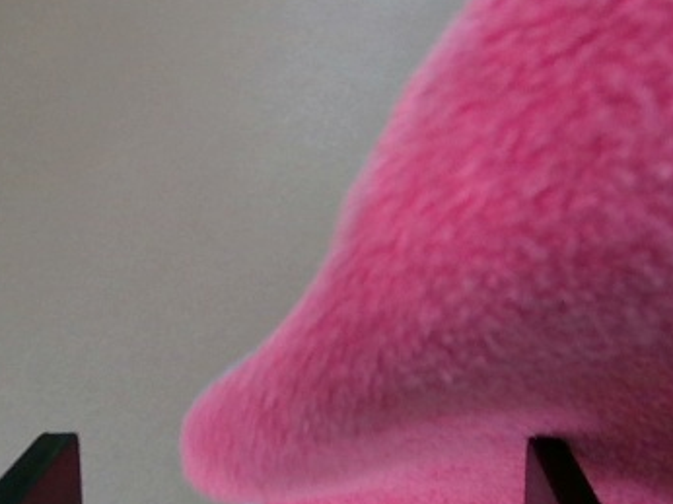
On which side, left or right, of the fingers is the towel near (660,199)?
Right, judging by the image.

